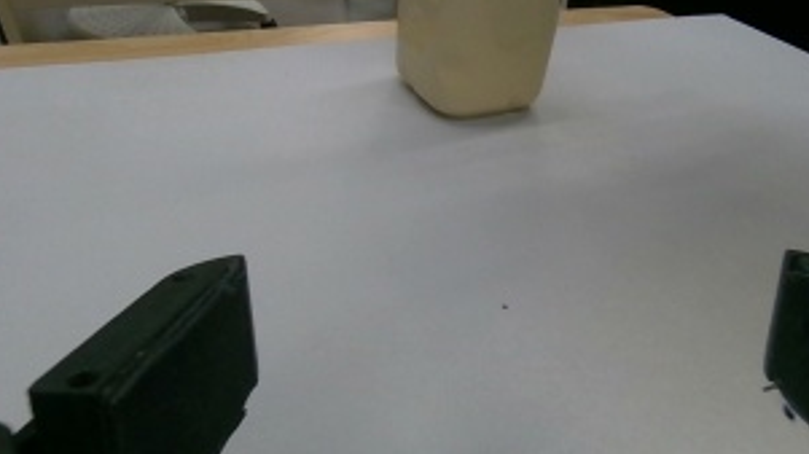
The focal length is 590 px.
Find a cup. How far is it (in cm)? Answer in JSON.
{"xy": [485, 12], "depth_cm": 32.3}
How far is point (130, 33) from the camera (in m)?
1.655
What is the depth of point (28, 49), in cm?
42.3
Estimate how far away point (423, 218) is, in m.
0.287
